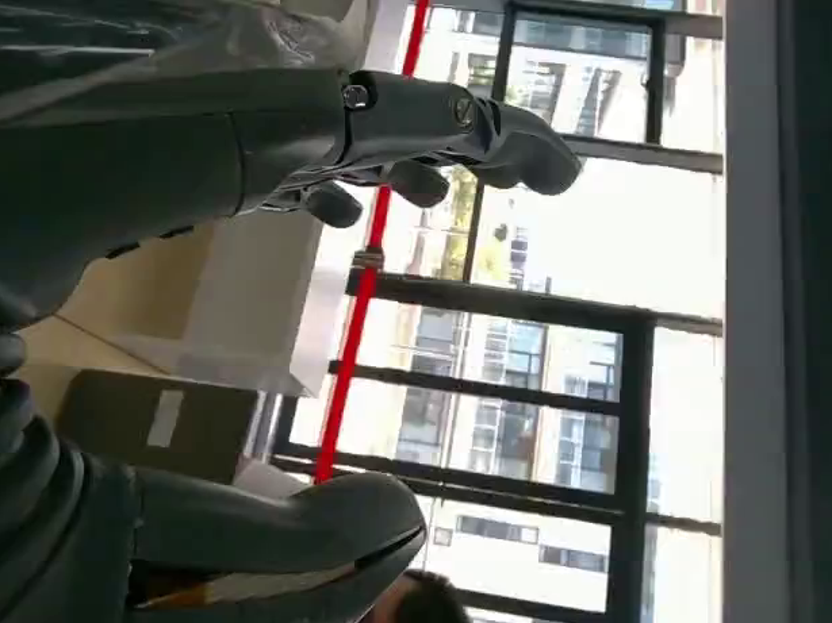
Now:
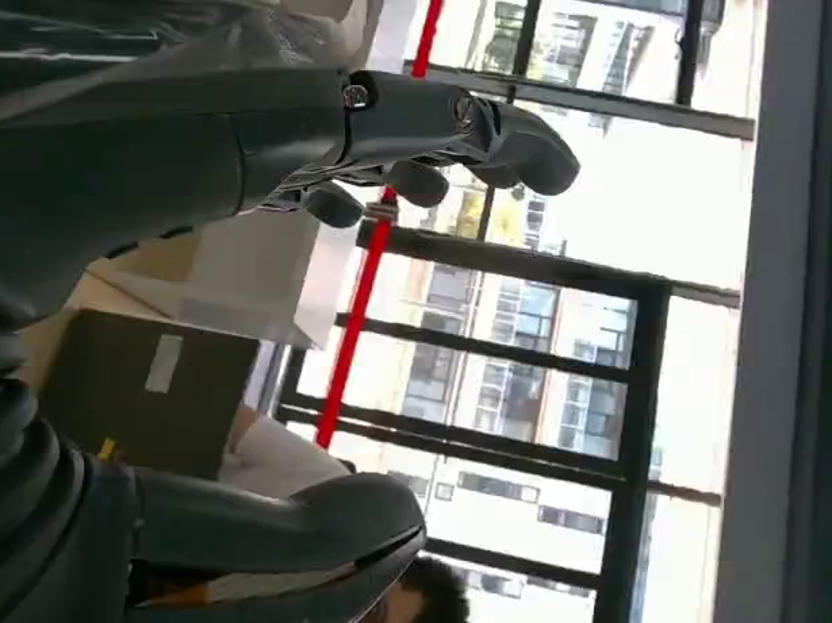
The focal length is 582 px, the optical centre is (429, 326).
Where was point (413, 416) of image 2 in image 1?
[407, 461]
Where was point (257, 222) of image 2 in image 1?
[250, 277]
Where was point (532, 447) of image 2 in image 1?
[529, 486]
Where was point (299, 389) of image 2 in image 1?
[292, 439]
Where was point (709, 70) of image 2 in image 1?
[676, 109]
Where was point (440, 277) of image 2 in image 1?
[428, 320]
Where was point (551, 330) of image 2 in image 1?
[541, 367]
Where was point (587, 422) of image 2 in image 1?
[583, 457]
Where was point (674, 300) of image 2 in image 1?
[659, 331]
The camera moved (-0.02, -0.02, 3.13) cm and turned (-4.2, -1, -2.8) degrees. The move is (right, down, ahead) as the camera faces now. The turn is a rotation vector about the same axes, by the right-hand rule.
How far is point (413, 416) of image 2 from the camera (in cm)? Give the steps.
Match in image 1: (407, 461)
Lens distortion: small
Corrected for the turn = (407, 461) rotated by (4.2, 1, 2.8) degrees = (412, 416)
Shift in x = 412 - 413 = -1 px, too small to triangulate
Depth by eye ≈ 328.1 cm
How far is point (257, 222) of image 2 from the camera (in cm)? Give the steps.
Match in image 1: (250, 277)
Lens distortion: small
Corrected for the turn = (250, 277) rotated by (4.2, 1, 2.8) degrees = (263, 226)
Shift in x = 263 - 257 = 6 px, too small to triangulate
Depth by eye ≈ 77.7 cm
